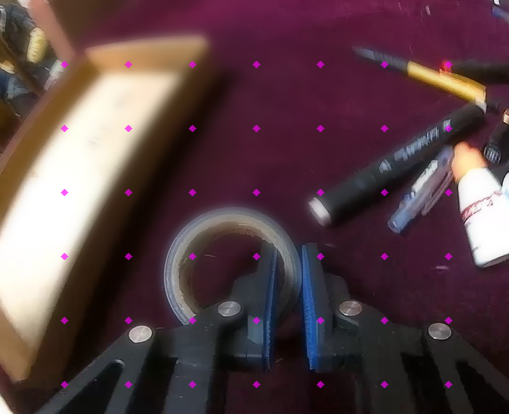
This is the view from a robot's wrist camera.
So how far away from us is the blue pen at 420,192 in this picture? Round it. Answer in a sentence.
The camera's distance to the blue pen at 420,192 comes out to 14 centimetres.
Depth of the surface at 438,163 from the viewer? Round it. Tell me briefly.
The depth at the surface at 438,163 is 14 centimetres.
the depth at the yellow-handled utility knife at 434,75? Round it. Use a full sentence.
The camera sees the yellow-handled utility knife at 434,75 at a depth of 17 centimetres.
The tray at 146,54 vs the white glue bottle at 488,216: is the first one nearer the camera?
no
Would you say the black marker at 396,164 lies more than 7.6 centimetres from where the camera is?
yes
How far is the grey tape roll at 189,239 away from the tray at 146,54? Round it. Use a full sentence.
In the real scene, the grey tape roll at 189,239 and the tray at 146,54 are separated by 22 centimetres, point to point.
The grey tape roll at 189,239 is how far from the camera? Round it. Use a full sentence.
The camera's distance to the grey tape roll at 189,239 comes out to 12 centimetres.
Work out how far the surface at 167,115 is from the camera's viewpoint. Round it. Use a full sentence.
In camera coordinates, the surface at 167,115 has a depth of 20 centimetres.
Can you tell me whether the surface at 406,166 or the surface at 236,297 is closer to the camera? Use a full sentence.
Out of the surface at 406,166 and the surface at 236,297, closest to the camera is the surface at 236,297.
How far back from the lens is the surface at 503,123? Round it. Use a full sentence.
The distance between the lens and the surface at 503,123 is 13 centimetres.
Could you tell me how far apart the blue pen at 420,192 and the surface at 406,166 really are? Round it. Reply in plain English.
Straight-line distance, the blue pen at 420,192 to the surface at 406,166: 2 centimetres.
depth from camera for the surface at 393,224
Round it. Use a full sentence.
Relative to the camera, the surface at 393,224 sits at a depth of 14 centimetres.
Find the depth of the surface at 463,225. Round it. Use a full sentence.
Judging by eye, the surface at 463,225 is 13 centimetres from the camera.
